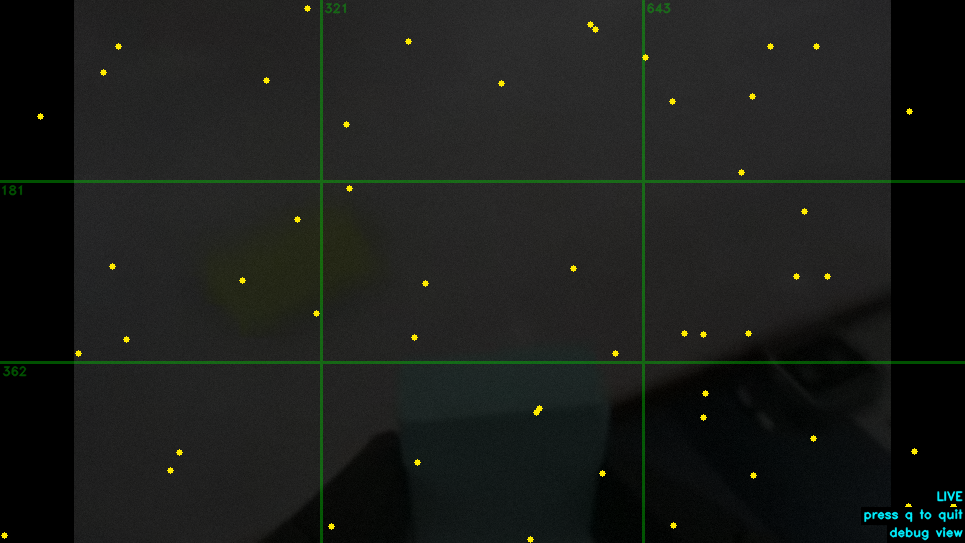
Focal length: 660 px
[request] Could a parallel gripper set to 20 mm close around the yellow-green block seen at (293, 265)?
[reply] No
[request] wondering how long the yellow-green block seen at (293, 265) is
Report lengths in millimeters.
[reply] 68 mm
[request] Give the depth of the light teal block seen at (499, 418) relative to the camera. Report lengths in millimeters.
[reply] 89 mm
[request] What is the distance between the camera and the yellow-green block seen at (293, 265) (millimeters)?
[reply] 254 mm
